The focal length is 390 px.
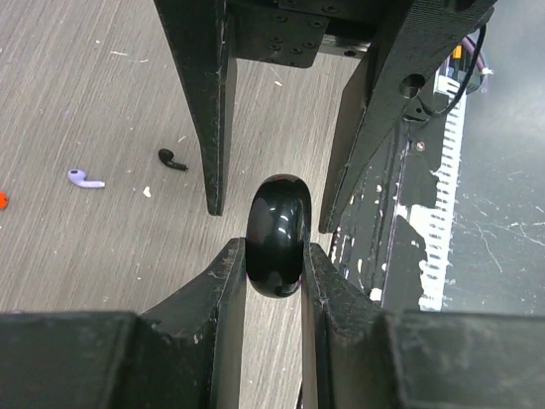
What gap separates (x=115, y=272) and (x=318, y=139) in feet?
0.806

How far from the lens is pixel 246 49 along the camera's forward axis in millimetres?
179

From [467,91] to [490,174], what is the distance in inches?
4.22

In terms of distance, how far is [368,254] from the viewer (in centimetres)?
40.4

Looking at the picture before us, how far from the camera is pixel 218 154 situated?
0.156m

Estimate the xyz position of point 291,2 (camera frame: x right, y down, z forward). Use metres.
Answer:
(0.007, -0.072, 0.137)

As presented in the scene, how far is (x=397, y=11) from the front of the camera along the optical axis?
11.9 cm

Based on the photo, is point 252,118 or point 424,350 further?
point 252,118

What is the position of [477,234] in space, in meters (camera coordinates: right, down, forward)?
(0.229, 0.033, 0.431)

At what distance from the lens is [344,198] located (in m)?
0.170

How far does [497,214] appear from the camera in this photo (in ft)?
1.448

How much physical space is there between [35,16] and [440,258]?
494mm

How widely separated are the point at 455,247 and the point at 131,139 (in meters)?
0.360

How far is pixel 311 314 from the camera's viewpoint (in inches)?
3.82

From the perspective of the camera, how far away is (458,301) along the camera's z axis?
40.9 centimetres

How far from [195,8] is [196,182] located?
0.927 ft

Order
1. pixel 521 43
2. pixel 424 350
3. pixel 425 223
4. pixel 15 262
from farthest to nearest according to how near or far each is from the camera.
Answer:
pixel 521 43 → pixel 425 223 → pixel 15 262 → pixel 424 350

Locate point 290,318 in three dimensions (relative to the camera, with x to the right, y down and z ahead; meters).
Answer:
(0.018, 0.110, 0.376)

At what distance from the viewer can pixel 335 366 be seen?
6.3 centimetres

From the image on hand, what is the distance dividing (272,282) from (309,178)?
0.281 metres

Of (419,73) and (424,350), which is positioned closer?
(424,350)

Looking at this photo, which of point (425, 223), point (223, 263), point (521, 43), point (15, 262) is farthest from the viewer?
point (521, 43)

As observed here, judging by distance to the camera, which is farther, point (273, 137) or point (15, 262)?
point (273, 137)
